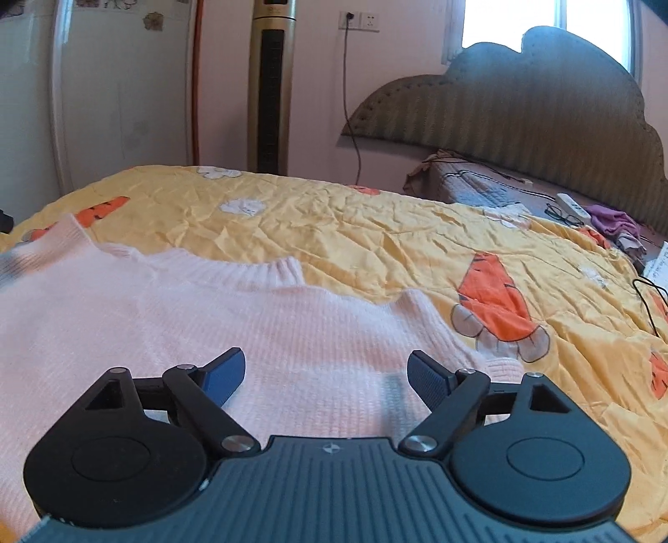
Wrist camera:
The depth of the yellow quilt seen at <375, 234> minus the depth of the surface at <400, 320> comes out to 7 in.
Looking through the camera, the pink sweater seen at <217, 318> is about 8 in away.
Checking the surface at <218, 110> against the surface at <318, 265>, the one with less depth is the surface at <318, 265>.
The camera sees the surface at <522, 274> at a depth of 14 in.
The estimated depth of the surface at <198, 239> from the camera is 13 in.
